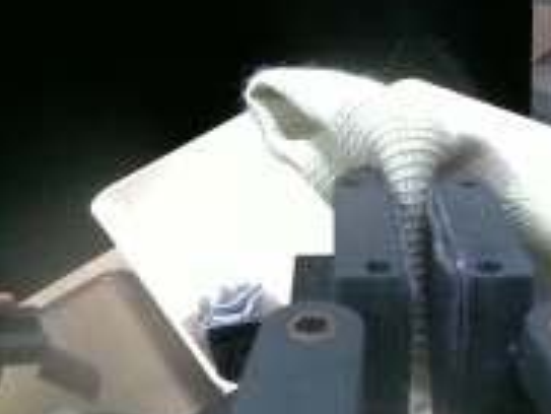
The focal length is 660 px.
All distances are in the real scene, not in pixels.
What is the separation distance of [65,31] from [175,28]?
0.721ft

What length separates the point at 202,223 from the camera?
598mm

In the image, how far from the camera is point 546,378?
64mm

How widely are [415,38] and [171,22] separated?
64.2 centimetres

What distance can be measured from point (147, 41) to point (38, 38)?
0.21m

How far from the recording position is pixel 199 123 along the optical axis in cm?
148.5

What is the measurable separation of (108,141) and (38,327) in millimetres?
992

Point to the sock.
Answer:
(388, 129)

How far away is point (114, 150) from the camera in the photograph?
4.593 feet

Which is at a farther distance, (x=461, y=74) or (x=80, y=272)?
(x=461, y=74)

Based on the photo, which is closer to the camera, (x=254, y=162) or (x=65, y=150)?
(x=254, y=162)

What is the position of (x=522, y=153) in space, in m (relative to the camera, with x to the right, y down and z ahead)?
(0.225, -0.049, 0.581)

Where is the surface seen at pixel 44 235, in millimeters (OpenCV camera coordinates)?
(-460, 56, 1386)

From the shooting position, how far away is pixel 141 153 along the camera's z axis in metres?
1.44

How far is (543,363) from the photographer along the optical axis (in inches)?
2.54

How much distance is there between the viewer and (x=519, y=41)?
1415 millimetres

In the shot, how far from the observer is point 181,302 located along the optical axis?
51.1 cm

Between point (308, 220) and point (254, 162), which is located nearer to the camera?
point (308, 220)
